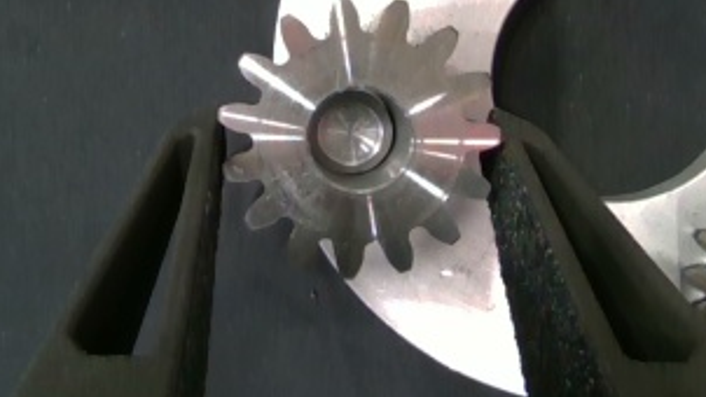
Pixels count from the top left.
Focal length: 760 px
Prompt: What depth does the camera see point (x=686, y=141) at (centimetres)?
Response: 16.2

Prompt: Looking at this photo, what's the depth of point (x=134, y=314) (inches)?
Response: 3.6

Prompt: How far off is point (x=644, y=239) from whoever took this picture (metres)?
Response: 0.159

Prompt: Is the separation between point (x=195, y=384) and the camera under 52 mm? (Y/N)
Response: N

